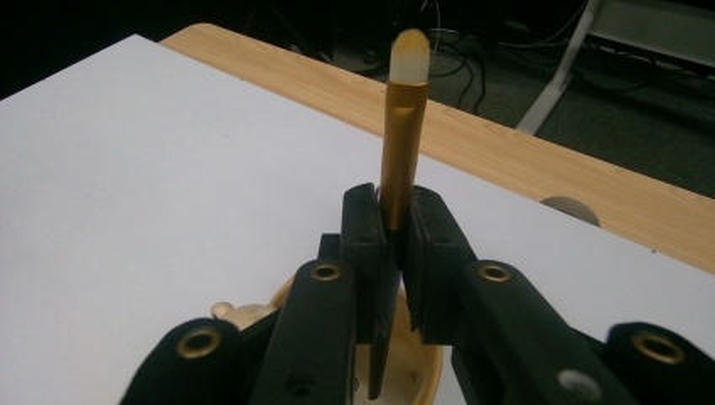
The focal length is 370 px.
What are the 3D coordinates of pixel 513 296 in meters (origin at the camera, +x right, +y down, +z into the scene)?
(0.027, 0.016, 0.063)

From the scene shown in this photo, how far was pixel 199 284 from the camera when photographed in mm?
248

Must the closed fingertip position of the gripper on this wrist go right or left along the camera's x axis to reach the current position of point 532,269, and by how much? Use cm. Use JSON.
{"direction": "right", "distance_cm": 10.8}

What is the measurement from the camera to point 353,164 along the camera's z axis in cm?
31.4

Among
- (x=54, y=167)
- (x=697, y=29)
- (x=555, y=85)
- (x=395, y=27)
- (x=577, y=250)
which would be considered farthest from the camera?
(x=395, y=27)

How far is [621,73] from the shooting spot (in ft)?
5.129

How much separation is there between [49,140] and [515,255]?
427 millimetres

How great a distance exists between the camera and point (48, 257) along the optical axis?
267mm

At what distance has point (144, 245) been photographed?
0.271 meters

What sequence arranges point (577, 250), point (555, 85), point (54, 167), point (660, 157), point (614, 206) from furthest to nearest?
point (555, 85) → point (660, 157) → point (54, 167) → point (614, 206) → point (577, 250)

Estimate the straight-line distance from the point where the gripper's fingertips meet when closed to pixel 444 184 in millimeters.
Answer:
193

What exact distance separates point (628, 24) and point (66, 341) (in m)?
1.587

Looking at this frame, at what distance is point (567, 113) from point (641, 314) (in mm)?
1406

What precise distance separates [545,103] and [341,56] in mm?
842

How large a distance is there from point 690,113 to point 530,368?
1.868 metres

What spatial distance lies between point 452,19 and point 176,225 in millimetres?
1760

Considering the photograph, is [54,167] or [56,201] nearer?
[56,201]

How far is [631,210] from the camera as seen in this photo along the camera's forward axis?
295 mm

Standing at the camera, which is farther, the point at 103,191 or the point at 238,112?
the point at 238,112

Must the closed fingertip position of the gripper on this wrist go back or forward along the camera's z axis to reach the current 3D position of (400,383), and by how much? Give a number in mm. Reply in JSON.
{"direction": "forward", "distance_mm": 86}

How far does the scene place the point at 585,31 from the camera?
1.247 metres

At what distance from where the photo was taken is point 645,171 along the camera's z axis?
120.8cm

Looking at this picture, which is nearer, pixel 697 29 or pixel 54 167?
pixel 54 167

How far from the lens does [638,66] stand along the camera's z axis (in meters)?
1.590

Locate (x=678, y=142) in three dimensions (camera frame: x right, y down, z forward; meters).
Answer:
(1.144, -0.212, 1.292)

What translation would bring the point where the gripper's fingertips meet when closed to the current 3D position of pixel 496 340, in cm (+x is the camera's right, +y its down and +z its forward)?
(1.3, 1.5, -5.6)

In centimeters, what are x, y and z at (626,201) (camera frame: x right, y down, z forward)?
(22.3, 0.0, 30.1)
